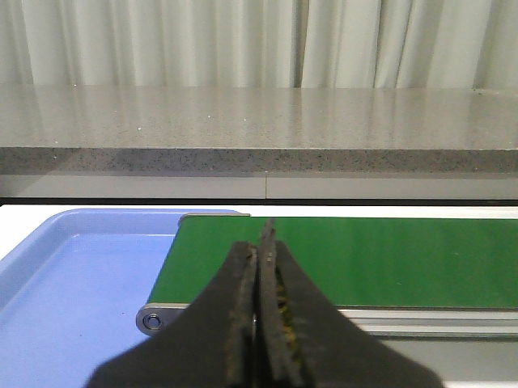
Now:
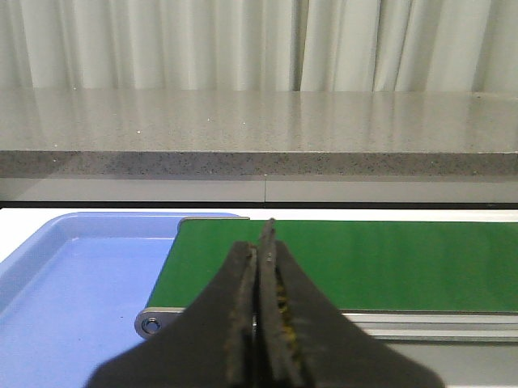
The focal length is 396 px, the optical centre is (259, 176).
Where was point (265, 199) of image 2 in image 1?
[266, 196]
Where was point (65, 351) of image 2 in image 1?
[66, 347]
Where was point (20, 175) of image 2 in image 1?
[21, 171]
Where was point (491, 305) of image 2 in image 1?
[492, 302]
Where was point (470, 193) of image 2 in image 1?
[471, 190]
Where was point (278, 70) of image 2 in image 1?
[279, 67]
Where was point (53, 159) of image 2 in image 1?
[54, 156]
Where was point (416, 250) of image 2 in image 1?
[417, 247]
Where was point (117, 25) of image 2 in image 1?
[118, 22]
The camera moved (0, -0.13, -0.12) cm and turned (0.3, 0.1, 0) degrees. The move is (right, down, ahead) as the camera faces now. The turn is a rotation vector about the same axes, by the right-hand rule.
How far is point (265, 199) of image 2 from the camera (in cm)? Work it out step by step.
Same point in image 1: (266, 196)
Lens distortion: small
Corrected for the turn = (266, 196) rotated by (-0.3, -0.1, 0) degrees = (265, 198)
Parallax in y = 198 - 199 = -1 px, too small to triangulate
Estimated depth: about 64.1 cm
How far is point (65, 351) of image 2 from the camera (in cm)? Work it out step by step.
Same point in image 1: (66, 347)
Lens distortion: small
Corrected for the turn = (66, 347) rotated by (-0.3, -0.1, 0) degrees = (65, 350)
Parallax in y = 350 - 351 = -1 px, too small to triangulate
Estimated depth: about 35.1 cm
